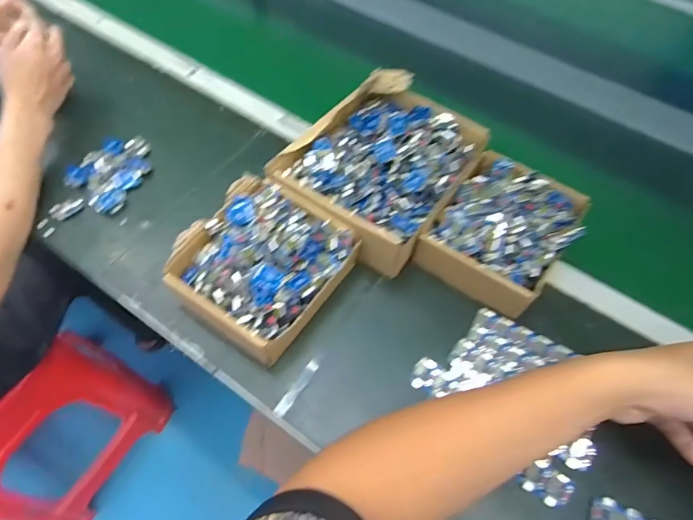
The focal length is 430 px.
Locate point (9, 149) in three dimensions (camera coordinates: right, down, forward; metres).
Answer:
(-0.402, -0.131, 0.512)

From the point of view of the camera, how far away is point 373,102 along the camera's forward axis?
1.892ft

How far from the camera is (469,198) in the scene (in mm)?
505

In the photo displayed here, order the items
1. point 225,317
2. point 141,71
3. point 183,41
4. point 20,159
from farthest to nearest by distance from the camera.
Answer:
point 183,41
point 141,71
point 20,159
point 225,317

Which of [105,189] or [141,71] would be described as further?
[141,71]

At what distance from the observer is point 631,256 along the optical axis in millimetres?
935

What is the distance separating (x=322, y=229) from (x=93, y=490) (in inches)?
38.83

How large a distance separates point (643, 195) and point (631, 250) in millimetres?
166

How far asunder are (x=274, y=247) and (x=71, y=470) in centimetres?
101.7

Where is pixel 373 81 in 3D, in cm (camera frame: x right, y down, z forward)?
(3.3, -22.4, 55.7)

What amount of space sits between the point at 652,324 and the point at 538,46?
0.916 meters

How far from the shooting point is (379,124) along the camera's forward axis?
0.544m

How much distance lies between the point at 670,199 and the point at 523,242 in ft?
1.499

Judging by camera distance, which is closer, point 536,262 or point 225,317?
point 225,317

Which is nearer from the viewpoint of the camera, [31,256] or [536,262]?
[536,262]

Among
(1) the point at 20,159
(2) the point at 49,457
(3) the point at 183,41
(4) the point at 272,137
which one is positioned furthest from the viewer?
(3) the point at 183,41

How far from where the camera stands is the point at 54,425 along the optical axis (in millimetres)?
1000

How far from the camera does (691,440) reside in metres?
0.351

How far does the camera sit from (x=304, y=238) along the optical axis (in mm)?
438

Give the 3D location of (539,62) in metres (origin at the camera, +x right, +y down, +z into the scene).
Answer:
(0.475, -0.483, 1.106)

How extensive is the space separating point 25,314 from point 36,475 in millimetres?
565

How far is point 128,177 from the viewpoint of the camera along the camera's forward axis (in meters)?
0.555

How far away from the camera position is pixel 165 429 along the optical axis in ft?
3.770
